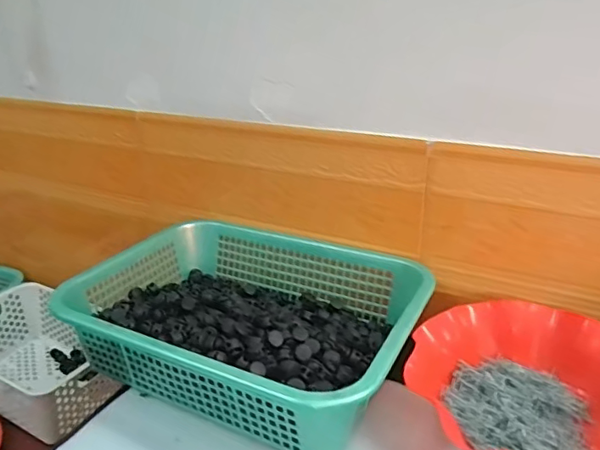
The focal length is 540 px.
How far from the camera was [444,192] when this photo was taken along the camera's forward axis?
0.66 meters

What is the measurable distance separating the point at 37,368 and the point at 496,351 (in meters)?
0.83

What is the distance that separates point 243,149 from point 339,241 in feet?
0.62

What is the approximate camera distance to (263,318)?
58.4cm

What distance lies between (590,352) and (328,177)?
350 millimetres

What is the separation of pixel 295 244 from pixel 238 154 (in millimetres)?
153

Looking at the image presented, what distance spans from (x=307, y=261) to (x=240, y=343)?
0.841 feet

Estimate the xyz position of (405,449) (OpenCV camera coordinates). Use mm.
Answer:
(100, 215, 543)

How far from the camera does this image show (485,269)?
681 millimetres

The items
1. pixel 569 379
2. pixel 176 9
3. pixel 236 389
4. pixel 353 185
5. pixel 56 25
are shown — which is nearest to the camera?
pixel 236 389

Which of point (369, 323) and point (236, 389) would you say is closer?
point (236, 389)

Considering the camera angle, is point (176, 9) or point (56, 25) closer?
point (56, 25)

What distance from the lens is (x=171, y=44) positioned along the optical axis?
1.09 metres

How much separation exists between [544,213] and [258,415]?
0.38 m

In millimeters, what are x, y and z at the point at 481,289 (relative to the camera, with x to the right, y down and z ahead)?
(226, 79, 696)

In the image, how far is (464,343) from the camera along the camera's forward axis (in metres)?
0.63

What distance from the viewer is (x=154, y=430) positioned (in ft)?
1.83

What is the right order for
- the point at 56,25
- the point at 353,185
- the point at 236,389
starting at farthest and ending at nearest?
1. the point at 56,25
2. the point at 353,185
3. the point at 236,389

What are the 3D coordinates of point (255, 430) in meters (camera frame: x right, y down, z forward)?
(-0.044, 0.196, 0.526)

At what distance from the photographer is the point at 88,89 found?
101.7cm

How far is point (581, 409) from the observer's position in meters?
0.57

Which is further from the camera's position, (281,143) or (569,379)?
(281,143)

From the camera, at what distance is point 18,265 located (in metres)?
1.20
